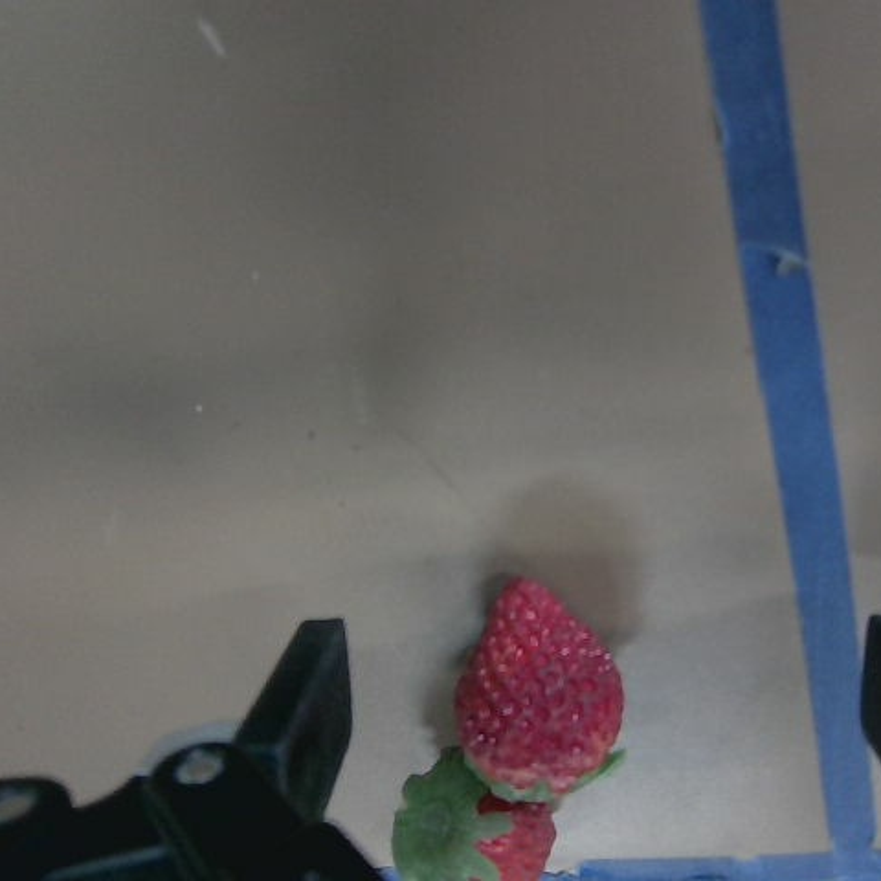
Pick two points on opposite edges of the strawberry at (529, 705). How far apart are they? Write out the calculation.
Physical size ≈ 3.1 cm
Edges: (470, 765), (596, 639)
Apparent size = sqrt((596 - 470)^2 + (765 - 639)^2) = 178 px
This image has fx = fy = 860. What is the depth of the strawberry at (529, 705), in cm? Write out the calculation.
Distance from the camera = focal length * physical size / apparent size = 860 * 3.1 / 178 = 15.0 cm
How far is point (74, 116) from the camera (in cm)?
13.3
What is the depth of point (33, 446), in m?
0.164
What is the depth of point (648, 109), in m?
0.121
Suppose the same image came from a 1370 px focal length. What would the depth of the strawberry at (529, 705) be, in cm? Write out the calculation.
Distance from the camera = focal length * physical size / apparent size = 1370 * 3.1 / 178 = 23.9 cm
